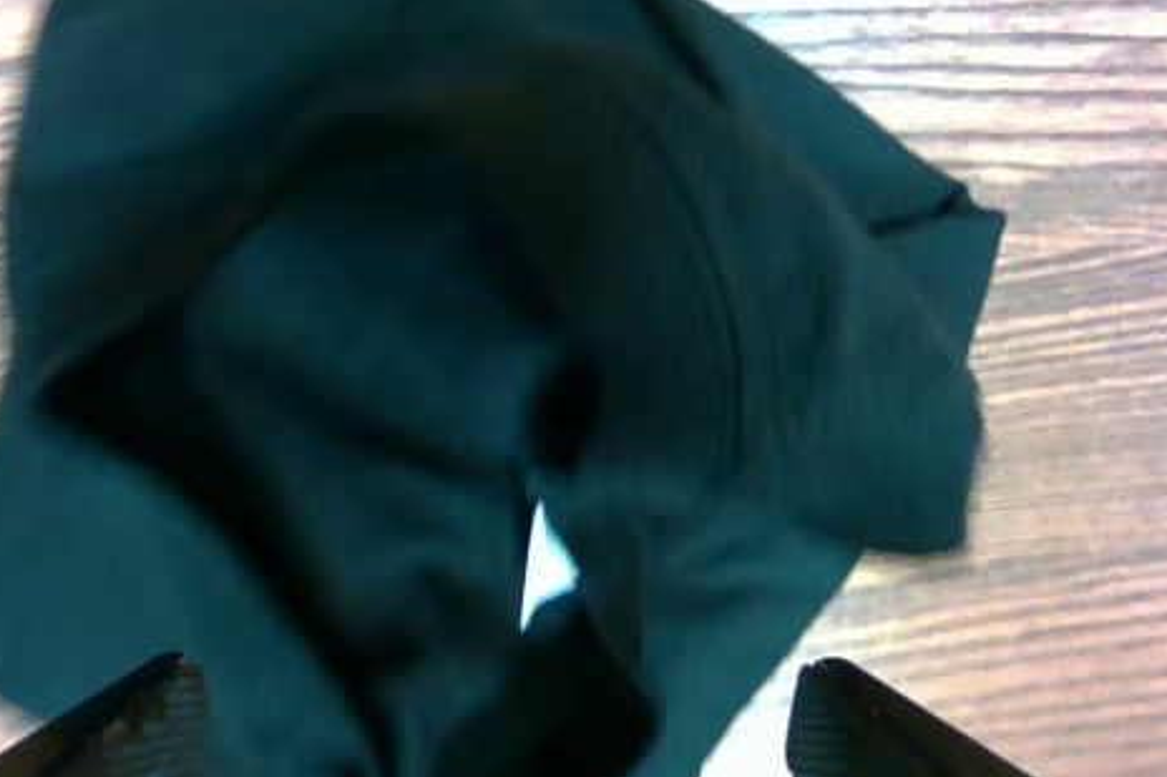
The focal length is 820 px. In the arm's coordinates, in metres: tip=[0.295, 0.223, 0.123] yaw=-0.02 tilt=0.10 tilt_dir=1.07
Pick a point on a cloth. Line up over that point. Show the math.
Cloth: at (474, 252)
Going straight down, the gripper lands at: (478, 375)
Gap right in the image ≈ -0.001 m
Gap up in the image ≈ 0.032 m
Image right, in the arm's axes = (cos(yaw), sin(yaw)) = (cos(-0.02), sin(-0.02)) = (1.000, -0.020)
Image up, in the arm's axes = (-sin(yaw), cos(yaw)) = (0.020, 1.000)
Move = gap right · image right + gap up · image up = -0.001 · (1.000, -0.020) + 0.032 · (0.020, 1.000) = (0.000, 0.032) m
Target = tip + move = (0.295, 0.223) + (0.000, 0.032) = (0.295, 0.255) m
Length of the move = √(0.000² + 0.032²) = 0.032 m
Lined up to begin with (within 0.02 m)? 0.032 ≥ 0.02, so no
